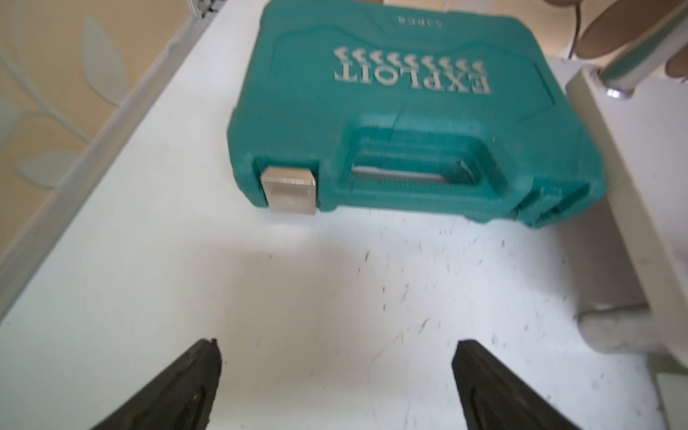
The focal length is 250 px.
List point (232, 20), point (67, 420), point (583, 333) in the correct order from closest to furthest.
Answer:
point (67, 420) → point (583, 333) → point (232, 20)

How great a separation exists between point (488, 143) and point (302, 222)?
136 mm

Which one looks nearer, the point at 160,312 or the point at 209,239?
the point at 160,312

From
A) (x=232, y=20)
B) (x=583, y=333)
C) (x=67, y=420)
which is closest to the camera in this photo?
(x=67, y=420)

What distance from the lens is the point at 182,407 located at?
0.078 m

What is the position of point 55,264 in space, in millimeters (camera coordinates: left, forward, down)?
(187, 157, 30)

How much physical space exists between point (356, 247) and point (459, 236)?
81 millimetres

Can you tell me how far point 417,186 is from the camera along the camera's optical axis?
0.160 metres

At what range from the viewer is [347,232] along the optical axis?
0.610 feet

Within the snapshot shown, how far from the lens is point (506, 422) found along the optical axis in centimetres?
7.3

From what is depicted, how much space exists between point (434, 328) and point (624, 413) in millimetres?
119

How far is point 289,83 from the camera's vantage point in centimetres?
16.7

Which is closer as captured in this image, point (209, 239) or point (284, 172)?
point (284, 172)

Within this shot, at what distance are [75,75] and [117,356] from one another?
225mm

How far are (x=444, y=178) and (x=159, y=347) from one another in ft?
0.709

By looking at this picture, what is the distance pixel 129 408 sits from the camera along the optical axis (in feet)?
0.205

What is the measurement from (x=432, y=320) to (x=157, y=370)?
0.166m

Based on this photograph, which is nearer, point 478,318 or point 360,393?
point 360,393

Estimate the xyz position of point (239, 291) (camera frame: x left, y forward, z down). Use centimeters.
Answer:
(6.8, 16.0, 4.6)

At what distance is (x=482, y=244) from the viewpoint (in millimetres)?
193

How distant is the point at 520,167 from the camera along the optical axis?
0.505 feet

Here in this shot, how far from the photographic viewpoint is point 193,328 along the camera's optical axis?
0.487 feet

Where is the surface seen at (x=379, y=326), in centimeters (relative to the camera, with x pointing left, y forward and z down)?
(-2.2, 16.1, 6.7)
